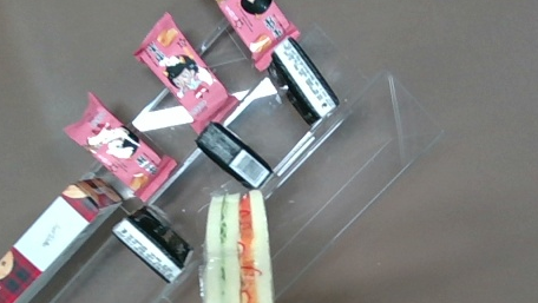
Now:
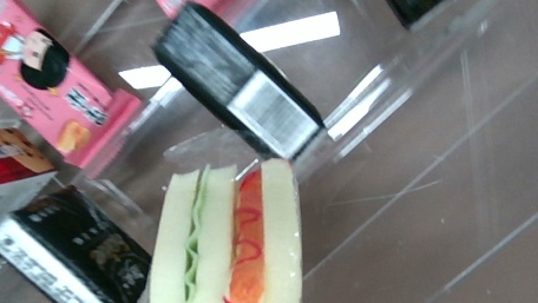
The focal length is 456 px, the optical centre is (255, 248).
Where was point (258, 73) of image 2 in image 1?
[242, 150]
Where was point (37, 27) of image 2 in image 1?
[121, 125]
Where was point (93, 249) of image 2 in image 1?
[162, 235]
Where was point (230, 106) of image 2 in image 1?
[230, 165]
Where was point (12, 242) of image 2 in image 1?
[126, 231]
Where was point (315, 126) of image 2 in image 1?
[268, 172]
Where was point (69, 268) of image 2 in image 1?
[153, 243]
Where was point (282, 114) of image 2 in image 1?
[253, 167]
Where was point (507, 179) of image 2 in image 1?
[381, 197]
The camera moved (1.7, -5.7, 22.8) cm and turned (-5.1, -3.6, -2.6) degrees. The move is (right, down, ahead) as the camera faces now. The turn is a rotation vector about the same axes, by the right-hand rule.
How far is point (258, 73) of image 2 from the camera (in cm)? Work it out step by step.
In image 1: (242, 150)
Lens distortion: small
With the camera's turn undone = (242, 150) rotated by (5.1, 3.6, 2.6) degrees = (276, 107)
Shift in y = 107 - 73 = 34 px
Pixels from centre = 107 - 248 = -141 px
Depth = (focal length * move down - pixels from centre * move ahead) / shift = (456 * (-5.7) - (-141) * 22.8) / 34 = (-2599.2 - (-3214.8)) / 34 = 615.6 / 34 = 18.1 cm
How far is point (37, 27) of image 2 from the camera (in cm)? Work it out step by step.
In image 1: (121, 125)
Lens distortion: small
With the camera's turn undone = (121, 125) rotated by (5.1, 3.6, 2.6) degrees = (155, 77)
Shift in x = 155 - 37 = 118 px
Pixels from centre = 155 - 255 = -100 px
Depth = (focal length * move right - pixels from centre * move ahead) / shift = (456 * 1.7 - (-100) * 22.8) / 118 = (775.2 - (-2280)) / 118 = 3055.2 / 118 = 25.9 cm
